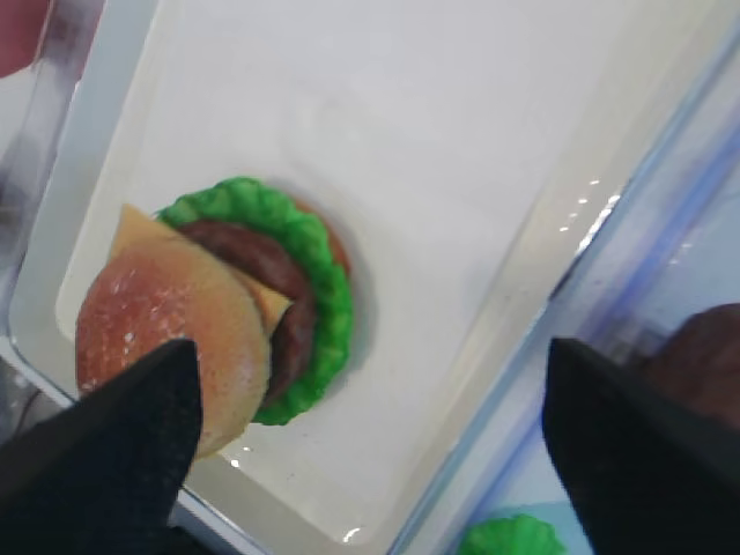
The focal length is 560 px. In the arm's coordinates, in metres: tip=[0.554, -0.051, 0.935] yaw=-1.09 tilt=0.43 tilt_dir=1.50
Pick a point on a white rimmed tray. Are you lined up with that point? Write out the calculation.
White rimmed tray: at (289, 93)
Spot straight below the gripper: (482, 270)
Error right in the picture ≈ -0.096 m
Error up in the picture ≈ 0.080 m
Picture right, in the arm's axes = (cos(yaw), sin(yaw)) = (cos(-1.09), sin(-1.09)) = (0.462, -0.887)
Picture up, in the arm's axes = (-sin(yaw), cos(yaw)) = (0.887, 0.462)
Move = error right × picture right + error up × picture up = -0.096 × (0.462, -0.887) + 0.080 × (0.887, 0.462) = (0.027, 0.122) m
New position = tip + move = (0.554, -0.051) + (0.027, 0.122) = (0.581, 0.071) m
Length of the move = √(0.027² + 0.122²) = 0.125 m
Lined up (within 0.02 m)? 0.125 ≥ 0.02, so no
